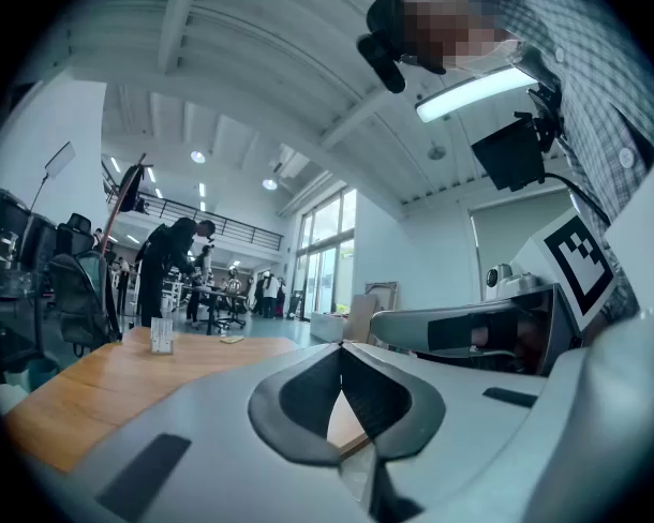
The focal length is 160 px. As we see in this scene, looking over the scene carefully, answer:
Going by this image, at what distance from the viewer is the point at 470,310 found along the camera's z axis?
77 millimetres

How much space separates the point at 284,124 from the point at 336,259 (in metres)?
3.362

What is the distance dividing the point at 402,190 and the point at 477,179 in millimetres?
1251

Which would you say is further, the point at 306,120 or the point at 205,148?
the point at 205,148

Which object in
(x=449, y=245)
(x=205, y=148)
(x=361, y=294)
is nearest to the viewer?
(x=449, y=245)

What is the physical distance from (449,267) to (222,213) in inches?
271.48

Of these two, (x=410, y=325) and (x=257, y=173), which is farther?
(x=257, y=173)

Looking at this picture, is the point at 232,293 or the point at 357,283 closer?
the point at 232,293

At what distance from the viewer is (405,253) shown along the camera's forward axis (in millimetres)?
2688

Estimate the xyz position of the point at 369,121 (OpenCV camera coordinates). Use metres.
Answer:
(0.448, -1.550, 1.430)

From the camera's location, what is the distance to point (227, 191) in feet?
17.376

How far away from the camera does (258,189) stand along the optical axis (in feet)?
19.912

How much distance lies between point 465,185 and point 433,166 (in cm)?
70.4

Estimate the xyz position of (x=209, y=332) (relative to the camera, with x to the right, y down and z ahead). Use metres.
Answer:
(-1.427, 0.856, 1.646)

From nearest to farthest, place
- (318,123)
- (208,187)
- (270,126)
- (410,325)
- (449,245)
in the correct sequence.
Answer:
(410,325), (270,126), (318,123), (449,245), (208,187)

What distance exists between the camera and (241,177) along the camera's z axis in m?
5.435

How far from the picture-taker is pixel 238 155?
172.13 inches

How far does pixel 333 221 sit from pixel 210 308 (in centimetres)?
393.4

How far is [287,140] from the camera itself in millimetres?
1523

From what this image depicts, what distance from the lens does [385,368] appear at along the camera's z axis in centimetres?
6.9

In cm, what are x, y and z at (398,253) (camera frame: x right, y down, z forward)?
(130.0, -14.9, 280.3)

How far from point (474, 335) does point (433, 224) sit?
2.940 metres

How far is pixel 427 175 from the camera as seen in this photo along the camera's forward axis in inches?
80.10
